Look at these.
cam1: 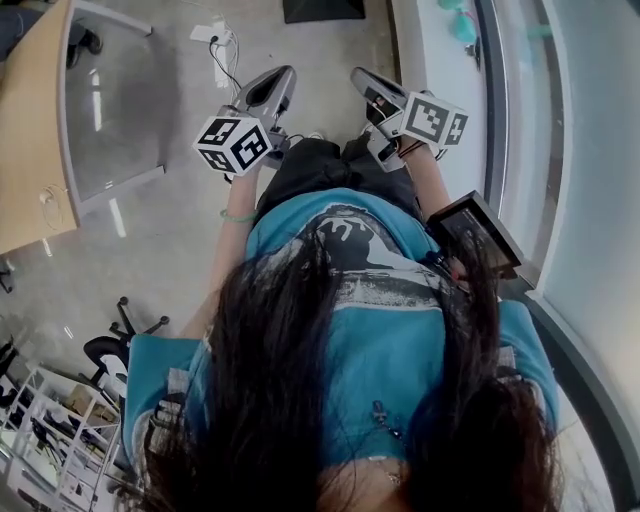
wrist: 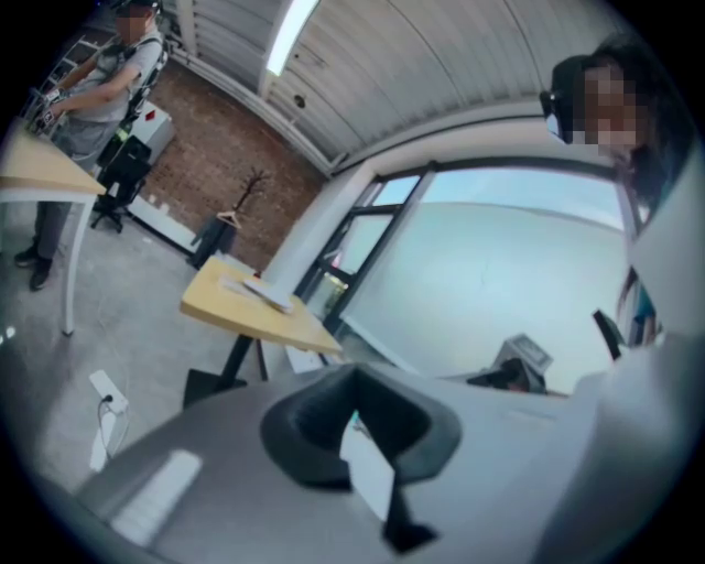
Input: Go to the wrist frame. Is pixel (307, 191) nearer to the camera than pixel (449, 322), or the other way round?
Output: Of pixel (449, 322) and pixel (307, 191), the lower depth value goes to pixel (449, 322).
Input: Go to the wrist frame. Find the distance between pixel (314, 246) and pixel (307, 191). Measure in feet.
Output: Pixel (314, 246) and pixel (307, 191) are 5.0ft apart.
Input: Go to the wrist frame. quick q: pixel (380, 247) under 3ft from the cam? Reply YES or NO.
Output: NO
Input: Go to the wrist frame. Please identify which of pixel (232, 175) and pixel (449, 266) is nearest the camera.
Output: Checking pixel (232, 175) against pixel (449, 266), the one with less depth is pixel (449, 266).
